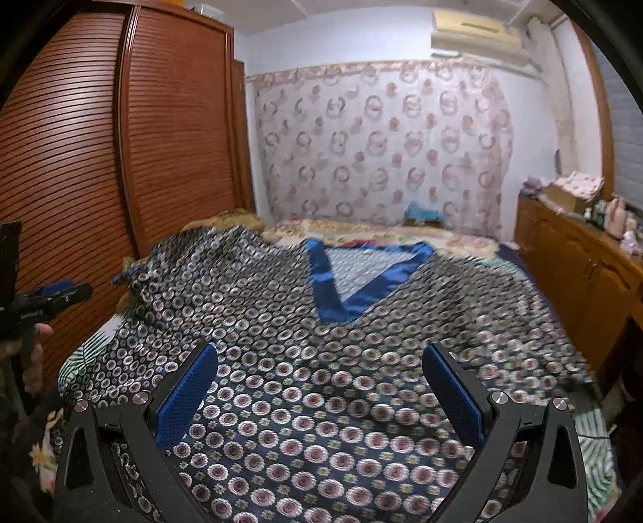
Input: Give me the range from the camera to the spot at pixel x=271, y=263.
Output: Around 46.0 centimetres
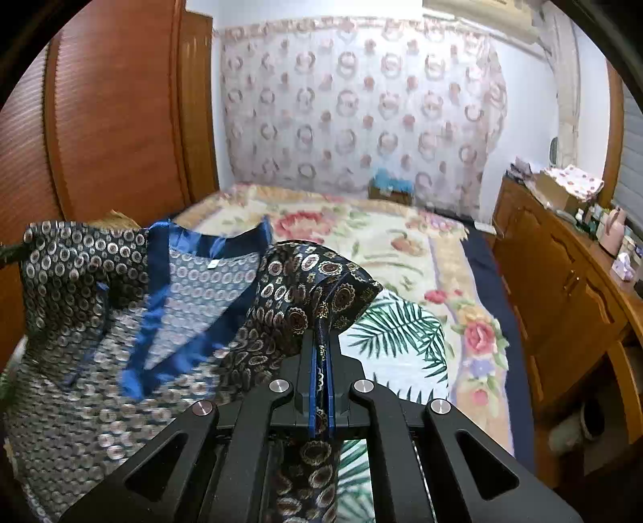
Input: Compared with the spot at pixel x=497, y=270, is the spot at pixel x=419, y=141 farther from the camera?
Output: Yes
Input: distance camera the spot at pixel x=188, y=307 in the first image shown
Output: Around 32.8 centimetres
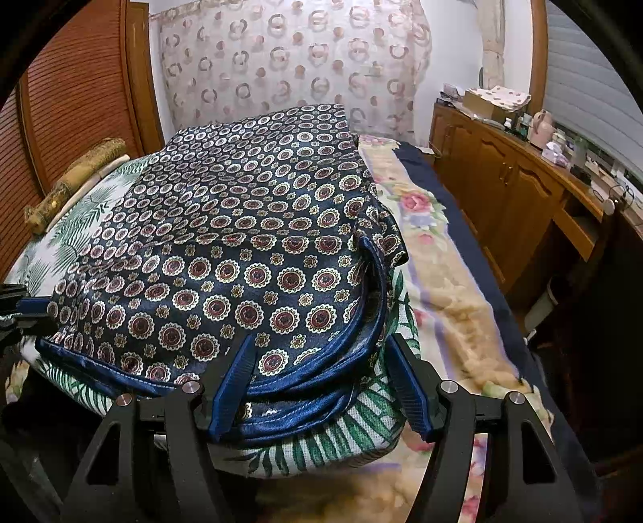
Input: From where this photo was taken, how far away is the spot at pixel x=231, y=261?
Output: Around 15.0 centimetres
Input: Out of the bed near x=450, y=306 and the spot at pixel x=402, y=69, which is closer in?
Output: The bed near x=450, y=306
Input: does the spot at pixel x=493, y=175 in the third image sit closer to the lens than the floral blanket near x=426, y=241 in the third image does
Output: No
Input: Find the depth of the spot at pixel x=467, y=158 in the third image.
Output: Around 130.0 centimetres
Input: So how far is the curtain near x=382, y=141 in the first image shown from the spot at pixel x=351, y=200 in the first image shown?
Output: Around 57.3 centimetres
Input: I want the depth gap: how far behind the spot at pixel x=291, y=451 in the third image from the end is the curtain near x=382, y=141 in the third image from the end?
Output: Around 163.6 centimetres
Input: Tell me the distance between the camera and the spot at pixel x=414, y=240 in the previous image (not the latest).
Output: Around 99.9 centimetres
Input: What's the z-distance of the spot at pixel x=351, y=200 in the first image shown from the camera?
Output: Around 210.4 centimetres
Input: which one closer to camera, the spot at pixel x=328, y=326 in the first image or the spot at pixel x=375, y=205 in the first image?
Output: The spot at pixel x=328, y=326 in the first image
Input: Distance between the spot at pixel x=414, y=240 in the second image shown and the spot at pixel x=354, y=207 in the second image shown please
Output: Around 36.2 centimetres
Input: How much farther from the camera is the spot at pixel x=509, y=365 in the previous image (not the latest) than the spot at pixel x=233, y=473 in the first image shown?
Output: 39.9 centimetres
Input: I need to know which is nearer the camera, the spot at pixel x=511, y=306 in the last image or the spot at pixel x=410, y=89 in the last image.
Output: The spot at pixel x=511, y=306 in the last image
